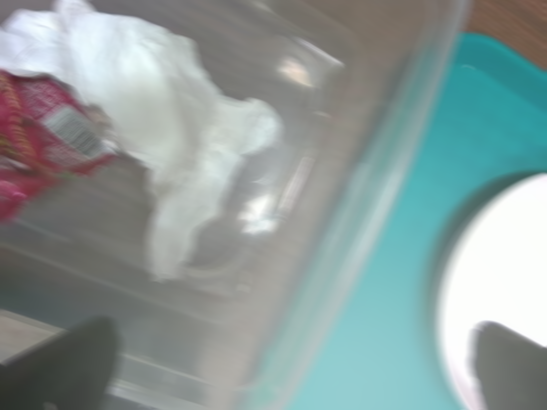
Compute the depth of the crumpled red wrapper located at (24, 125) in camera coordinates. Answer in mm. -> About 175mm
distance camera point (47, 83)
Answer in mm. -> About 195mm
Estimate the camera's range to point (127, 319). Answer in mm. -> About 217mm
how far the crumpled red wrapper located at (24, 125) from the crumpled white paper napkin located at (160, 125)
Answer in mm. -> About 64mm
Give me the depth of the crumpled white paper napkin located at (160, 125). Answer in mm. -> About 168mm
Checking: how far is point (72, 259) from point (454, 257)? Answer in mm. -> About 224mm
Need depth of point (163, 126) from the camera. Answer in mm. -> About 169mm
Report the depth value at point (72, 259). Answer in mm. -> About 211mm
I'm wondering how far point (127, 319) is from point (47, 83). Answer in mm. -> About 133mm
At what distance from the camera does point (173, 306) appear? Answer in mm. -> About 221mm
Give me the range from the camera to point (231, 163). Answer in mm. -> About 202mm
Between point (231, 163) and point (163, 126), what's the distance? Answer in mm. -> About 44mm
